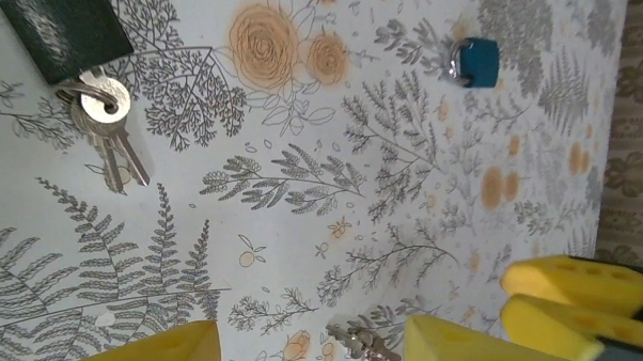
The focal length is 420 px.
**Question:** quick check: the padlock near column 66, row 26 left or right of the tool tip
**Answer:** I'm going with left.

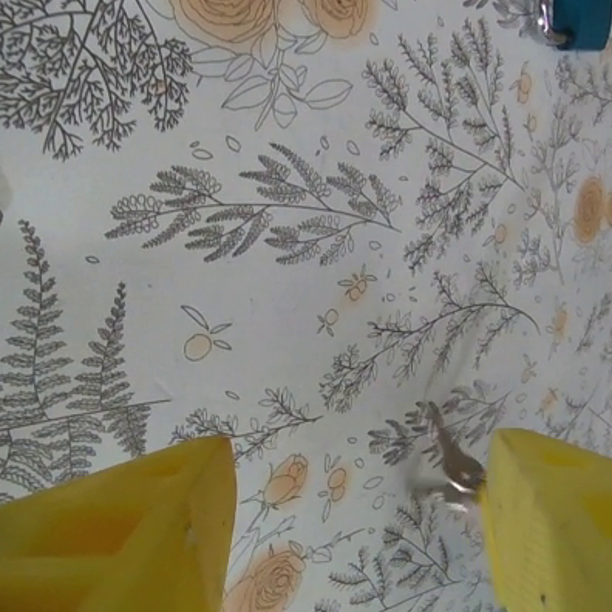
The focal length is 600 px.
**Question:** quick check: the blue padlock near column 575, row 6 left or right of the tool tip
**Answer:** I'm going with right.

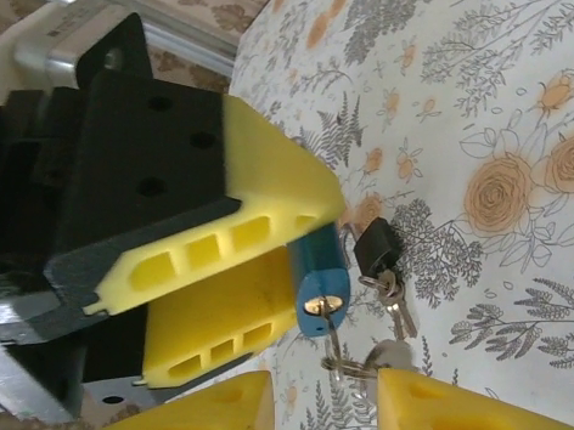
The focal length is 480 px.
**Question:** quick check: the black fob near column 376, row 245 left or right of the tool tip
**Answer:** I'm going with right.

